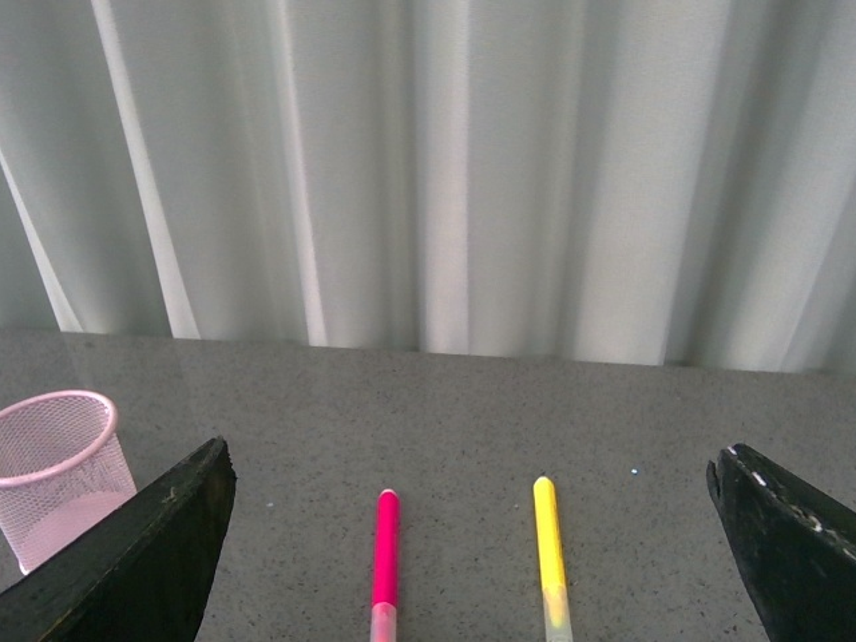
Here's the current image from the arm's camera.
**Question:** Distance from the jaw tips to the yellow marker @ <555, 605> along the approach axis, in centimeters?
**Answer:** 15.2 cm

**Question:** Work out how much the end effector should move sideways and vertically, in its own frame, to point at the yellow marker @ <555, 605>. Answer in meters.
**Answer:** Right 0.076 m and down 0.254 m

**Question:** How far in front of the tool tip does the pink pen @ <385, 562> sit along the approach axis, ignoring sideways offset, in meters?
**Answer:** 0.183 m

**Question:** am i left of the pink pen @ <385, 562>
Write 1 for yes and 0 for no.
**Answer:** 0

